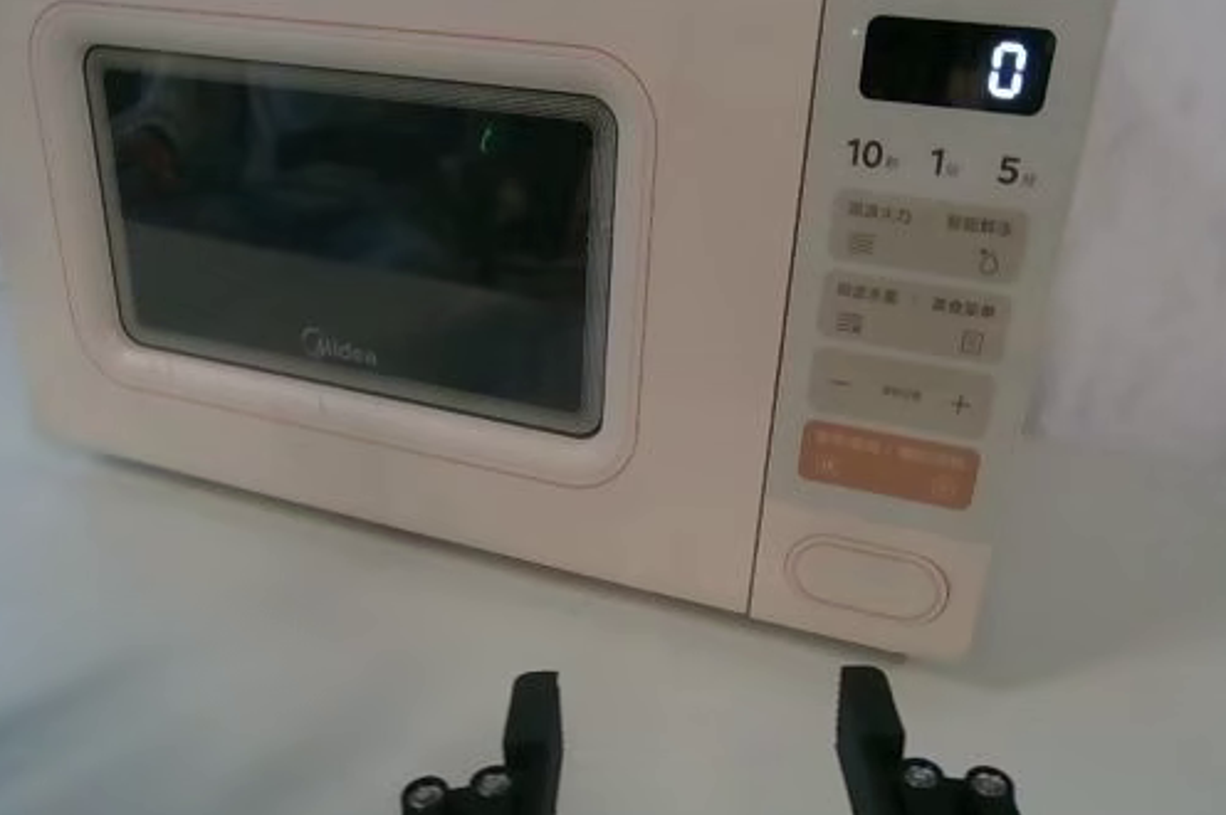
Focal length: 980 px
What's the real length of the orange rectangular key near (888, 463), longest dimension? Report lengths in centimeters. Answer: about 5.9cm
Say the depth of the orange rectangular key near (888, 463). Report lengths in centimeters. Answer: about 32.9cm
